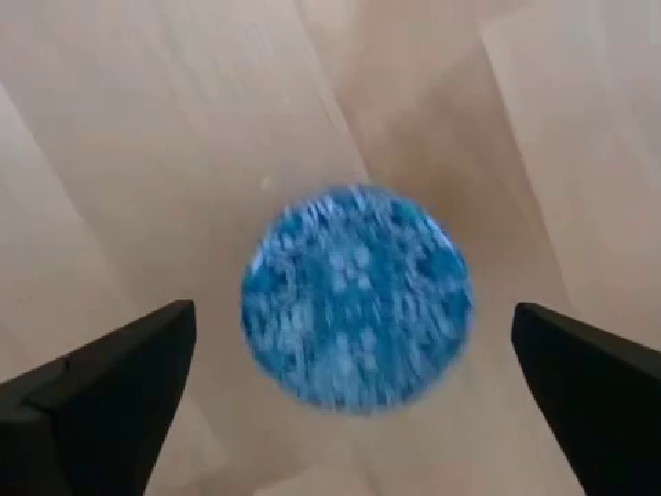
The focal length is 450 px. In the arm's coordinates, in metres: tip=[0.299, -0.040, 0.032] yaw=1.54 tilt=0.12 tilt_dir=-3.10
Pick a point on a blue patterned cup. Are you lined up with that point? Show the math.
Blue patterned cup: pixel (357, 296)
Going straight down, the gripper lands at: (359, 312)
Error right in the picture: about 0.000 m
Error up in the picture: about 0.004 m
Picture right, in the arm's axes = (cos(yaw), sin(yaw)) = (cos(1.54), sin(1.54)) = (0.031, 1.000)
Picture up, in the arm's axes = (-sin(yaw), cos(yaw)) = (-1.000, 0.031)
Move = error right * picture right + error up * picture up = 0.000 * (0.031, 1.000) + 0.004 * (-1.000, 0.031) = (-0.004, 0.000) m
Goal = tip + move = (0.299, -0.040) + (-0.004, 0.000) = (0.295, -0.040) m
Distance to move = sqrt((-0.004)^2 + 0.000^2) = 0.004 m
Lined up (within 0.02 m)? 0.004 < 0.02, so yes
